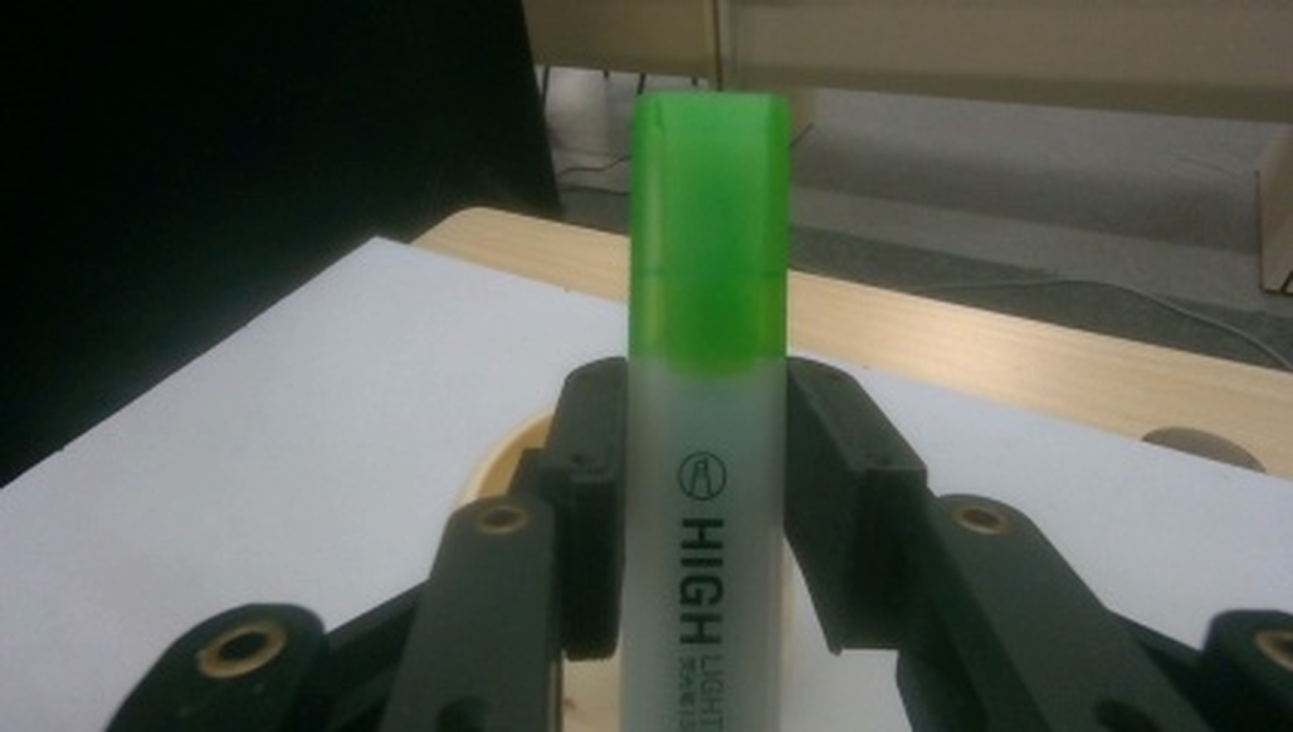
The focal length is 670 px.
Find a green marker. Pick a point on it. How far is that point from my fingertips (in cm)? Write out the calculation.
Where the fingertips would meet: pixel (698, 404), depth ≈ 11.2 cm
Green marker: pixel (712, 138), depth ≈ 8.2 cm
Forward = object depth − fingertip depth = 8.2 − 11.2 = -3.0 cm
Right of the fingertips ≈ -0.1 cm
Down from the fingertips ≈ -3.5 cm
Straight-line distance = √(forward² + right² + down²) = √((-3.0)² + (-0.1)² + (-3.5)²) = 4.6 cm
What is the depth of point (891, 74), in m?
1.446
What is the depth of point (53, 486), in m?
0.368
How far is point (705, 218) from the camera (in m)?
0.082
